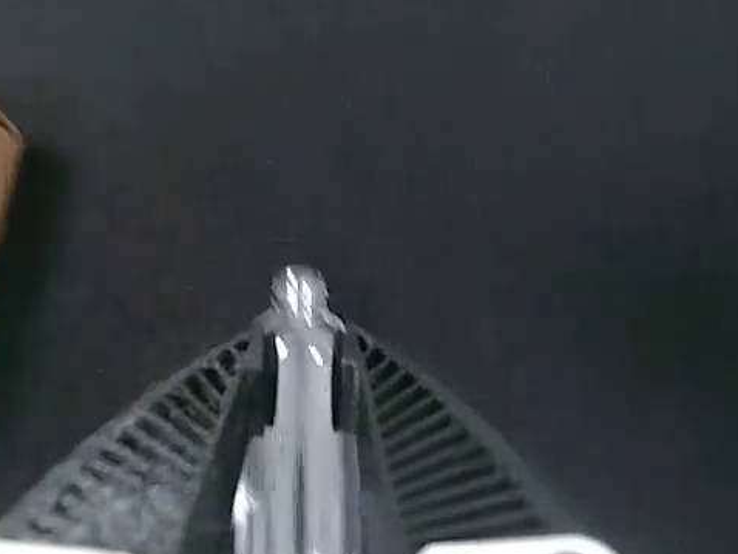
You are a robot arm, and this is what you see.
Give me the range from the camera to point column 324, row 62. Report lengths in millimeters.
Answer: 311mm
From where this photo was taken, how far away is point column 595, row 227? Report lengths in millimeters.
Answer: 285mm
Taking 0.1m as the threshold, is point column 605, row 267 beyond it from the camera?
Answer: yes
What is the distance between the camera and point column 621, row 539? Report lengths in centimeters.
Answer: 25.8cm
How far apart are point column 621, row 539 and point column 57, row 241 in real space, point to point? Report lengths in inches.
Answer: 9.9in
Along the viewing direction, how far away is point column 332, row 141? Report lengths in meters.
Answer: 0.302m
